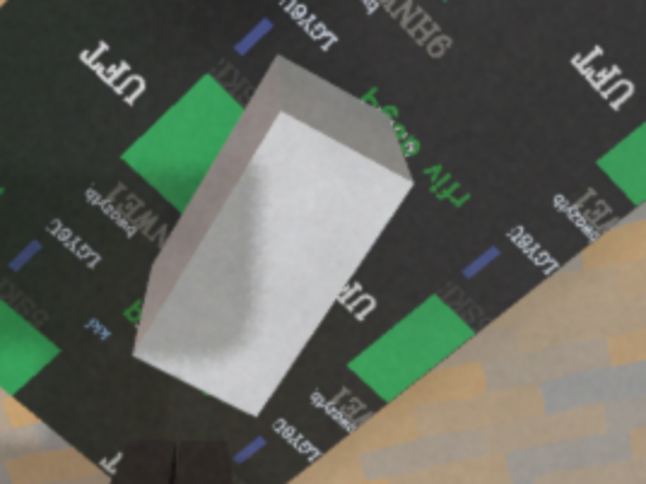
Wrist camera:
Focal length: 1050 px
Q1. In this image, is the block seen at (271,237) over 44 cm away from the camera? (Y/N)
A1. N

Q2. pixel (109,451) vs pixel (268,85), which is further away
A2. Pixel (109,451)

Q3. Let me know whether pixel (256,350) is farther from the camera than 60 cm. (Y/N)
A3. N

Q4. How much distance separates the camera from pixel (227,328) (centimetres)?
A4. 25.2 cm

